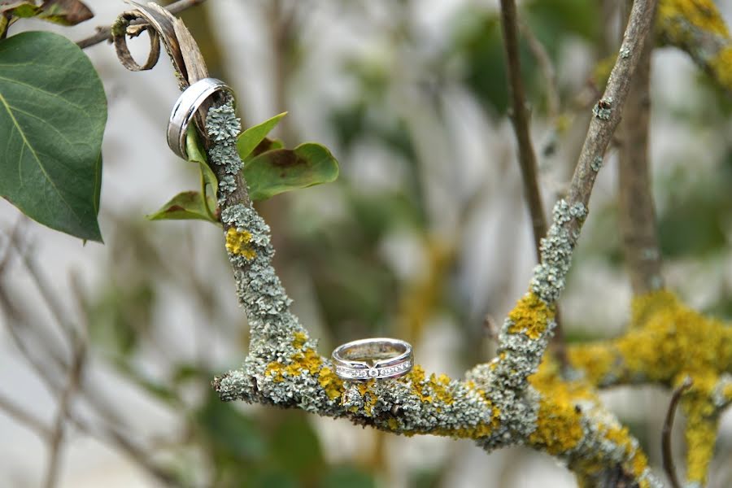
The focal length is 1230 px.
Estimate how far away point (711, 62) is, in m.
0.426
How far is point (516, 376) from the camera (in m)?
0.342
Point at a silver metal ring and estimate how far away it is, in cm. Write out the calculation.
Location: (189, 111)
Opposite edges: (168, 145), (210, 78)
Span in the image = sqrt((210 - 168)^2 + (145 - 78)^2) = 79 px
Real span ≈ 2.0 cm
Depth = focal length * real span / span in the image = 1230 * 2.0 / 79 = 31.1 cm
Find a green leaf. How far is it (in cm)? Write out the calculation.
Location: (205, 172)
Opposite edges: (189, 125), (217, 220)
Span in the image = sqrt((217 - 189)^2 + (220 - 125)^2) = 99 px
Real span ≈ 2.5 cm
Depth = focal length * real span / span in the image = 1230 * 2.5 / 99 = 31.1 cm
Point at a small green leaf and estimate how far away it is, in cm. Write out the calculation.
Location: (289, 170)
Opposite edges: (245, 179), (336, 160)
Span in the image = sqrt((336 - 245)^2 + (179 - 160)^2) = 93 px
Real span ≈ 2.5 cm
Depth = focal length * real span / span in the image = 1230 * 2.5 / 93 = 33.1 cm
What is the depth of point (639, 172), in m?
0.432
